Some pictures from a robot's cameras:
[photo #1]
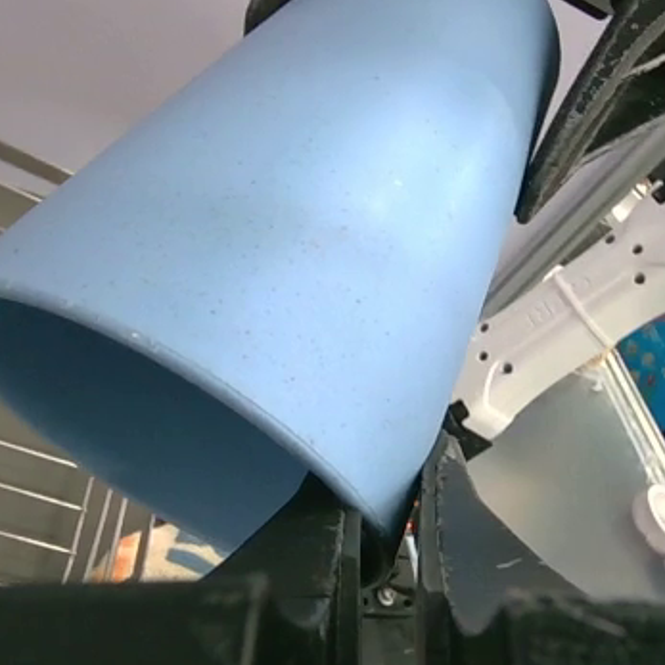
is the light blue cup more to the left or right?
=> Left
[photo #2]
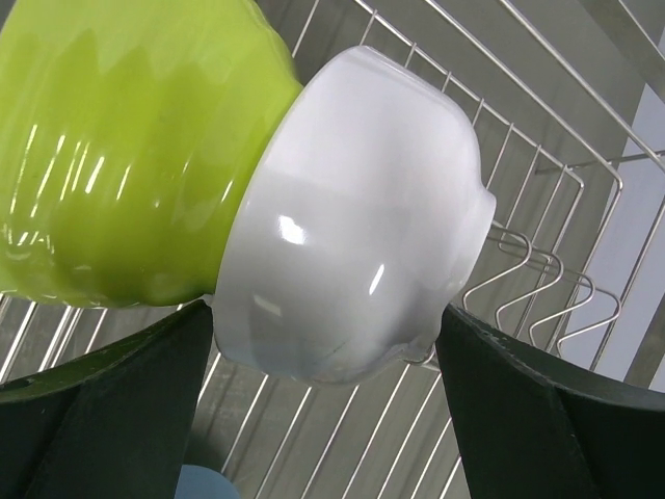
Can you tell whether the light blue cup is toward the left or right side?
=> Left
